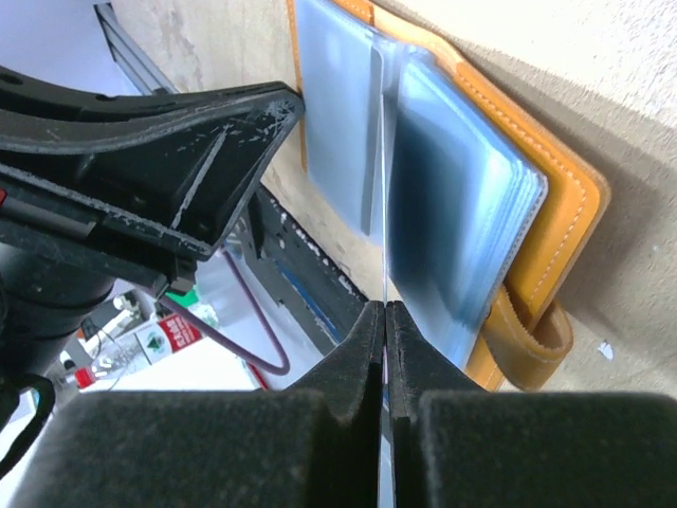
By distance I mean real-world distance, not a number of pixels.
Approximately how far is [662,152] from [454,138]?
1.96 inches

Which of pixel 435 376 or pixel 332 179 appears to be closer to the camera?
pixel 435 376

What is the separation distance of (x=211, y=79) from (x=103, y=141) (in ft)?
0.565

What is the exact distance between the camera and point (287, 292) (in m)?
0.378

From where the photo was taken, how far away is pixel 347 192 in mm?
208

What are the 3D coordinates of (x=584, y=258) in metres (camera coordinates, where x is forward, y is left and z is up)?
(0.122, -0.069, -0.001)

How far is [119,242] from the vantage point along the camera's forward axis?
20.5 cm

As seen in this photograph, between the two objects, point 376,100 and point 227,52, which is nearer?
point 376,100

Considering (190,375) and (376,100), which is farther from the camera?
(190,375)

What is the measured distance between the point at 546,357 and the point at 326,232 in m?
0.179

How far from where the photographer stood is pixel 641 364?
119mm

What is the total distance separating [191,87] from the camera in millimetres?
388

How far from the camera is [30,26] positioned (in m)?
0.552

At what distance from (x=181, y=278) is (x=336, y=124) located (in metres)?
0.096

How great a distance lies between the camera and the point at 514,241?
0.354 ft

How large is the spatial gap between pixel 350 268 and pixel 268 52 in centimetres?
12.2

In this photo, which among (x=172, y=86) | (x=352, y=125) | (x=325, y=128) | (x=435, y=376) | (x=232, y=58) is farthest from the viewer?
(x=172, y=86)

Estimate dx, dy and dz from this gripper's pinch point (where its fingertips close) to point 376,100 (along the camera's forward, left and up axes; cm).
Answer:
(0.7, 0.3, 7.0)

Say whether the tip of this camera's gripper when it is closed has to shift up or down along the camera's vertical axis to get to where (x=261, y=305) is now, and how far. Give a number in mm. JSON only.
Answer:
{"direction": "down", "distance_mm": 35}

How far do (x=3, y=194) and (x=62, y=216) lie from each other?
19mm

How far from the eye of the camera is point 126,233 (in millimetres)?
205

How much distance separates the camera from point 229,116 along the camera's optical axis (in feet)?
0.656

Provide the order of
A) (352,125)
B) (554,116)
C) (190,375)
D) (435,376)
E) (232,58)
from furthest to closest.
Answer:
(190,375) → (232,58) → (352,125) → (554,116) → (435,376)

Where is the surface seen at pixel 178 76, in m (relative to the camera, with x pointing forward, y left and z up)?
(0.407, 0.134, 0.150)

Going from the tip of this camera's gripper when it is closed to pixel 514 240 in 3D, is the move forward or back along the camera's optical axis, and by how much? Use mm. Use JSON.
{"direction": "back", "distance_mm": 41}

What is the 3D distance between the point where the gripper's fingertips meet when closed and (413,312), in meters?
0.029

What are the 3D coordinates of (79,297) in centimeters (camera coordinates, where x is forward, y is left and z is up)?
(22.0, 11.6, -2.0)
